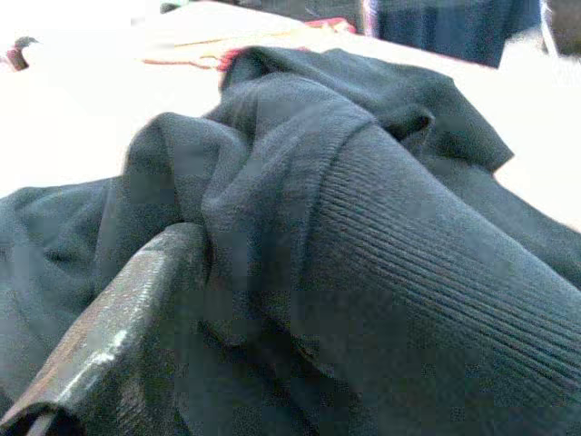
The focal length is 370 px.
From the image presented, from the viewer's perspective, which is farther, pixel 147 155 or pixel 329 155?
pixel 147 155

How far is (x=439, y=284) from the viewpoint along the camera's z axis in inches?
2.53

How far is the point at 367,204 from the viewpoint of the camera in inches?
2.85

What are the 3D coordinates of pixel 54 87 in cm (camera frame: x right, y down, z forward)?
(-33.1, -18.1, 50.4)

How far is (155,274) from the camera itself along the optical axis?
0.224ft

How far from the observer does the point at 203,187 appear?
100 mm

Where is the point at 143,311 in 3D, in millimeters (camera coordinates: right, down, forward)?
(-25, 16, 61)

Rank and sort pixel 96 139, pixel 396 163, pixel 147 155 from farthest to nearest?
pixel 96 139 > pixel 147 155 > pixel 396 163

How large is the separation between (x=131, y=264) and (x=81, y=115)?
42.6 cm

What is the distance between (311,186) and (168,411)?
0.171 feet

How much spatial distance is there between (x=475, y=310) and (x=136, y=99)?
442 mm

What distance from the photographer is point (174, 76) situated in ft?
1.46

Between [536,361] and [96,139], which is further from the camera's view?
[96,139]

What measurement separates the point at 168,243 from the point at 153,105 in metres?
0.37

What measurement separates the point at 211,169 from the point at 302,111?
0.03 m

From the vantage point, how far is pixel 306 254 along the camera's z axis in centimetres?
7.9

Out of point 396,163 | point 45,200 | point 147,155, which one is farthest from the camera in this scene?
point 45,200

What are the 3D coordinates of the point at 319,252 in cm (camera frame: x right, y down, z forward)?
(0.6, 0.7, 7.7)

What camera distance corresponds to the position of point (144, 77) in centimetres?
46.3

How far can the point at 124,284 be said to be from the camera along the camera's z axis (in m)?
0.07

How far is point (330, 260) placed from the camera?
0.247 ft

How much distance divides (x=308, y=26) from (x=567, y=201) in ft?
1.35

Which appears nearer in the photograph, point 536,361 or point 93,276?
point 536,361
